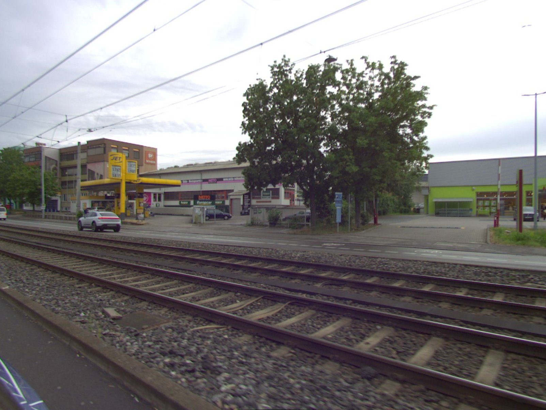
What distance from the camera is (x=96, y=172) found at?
7728 centimetres

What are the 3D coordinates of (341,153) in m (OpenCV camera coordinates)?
(4.40, -3.22, 21.84)

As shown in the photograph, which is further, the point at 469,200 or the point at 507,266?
the point at 469,200

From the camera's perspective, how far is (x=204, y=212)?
123 ft

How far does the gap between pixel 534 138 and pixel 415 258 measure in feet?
52.2

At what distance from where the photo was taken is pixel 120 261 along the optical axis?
38.1 feet

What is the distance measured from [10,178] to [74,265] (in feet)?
276

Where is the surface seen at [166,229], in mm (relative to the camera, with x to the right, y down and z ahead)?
(-10316, 2246, 33041)

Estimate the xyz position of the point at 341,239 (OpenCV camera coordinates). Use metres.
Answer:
(4.00, 1.96, 19.91)

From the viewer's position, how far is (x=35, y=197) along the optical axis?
62.9 meters

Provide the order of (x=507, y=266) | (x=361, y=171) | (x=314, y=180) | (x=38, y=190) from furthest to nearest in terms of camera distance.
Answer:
(x=38, y=190)
(x=314, y=180)
(x=361, y=171)
(x=507, y=266)

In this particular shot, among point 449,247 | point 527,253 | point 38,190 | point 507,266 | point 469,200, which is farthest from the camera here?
point 38,190

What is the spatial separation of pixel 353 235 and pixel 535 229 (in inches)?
424

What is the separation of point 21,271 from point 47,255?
502 cm

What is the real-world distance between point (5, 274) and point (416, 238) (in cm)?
1823

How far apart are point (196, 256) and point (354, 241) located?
31.1ft

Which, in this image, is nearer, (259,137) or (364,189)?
(259,137)

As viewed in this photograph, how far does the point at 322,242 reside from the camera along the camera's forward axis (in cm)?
1917

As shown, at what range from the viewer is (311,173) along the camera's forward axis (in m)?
23.5

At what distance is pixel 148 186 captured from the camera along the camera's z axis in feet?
155

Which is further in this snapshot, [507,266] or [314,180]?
[314,180]

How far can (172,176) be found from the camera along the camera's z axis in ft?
256

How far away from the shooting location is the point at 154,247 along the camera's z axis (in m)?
15.2
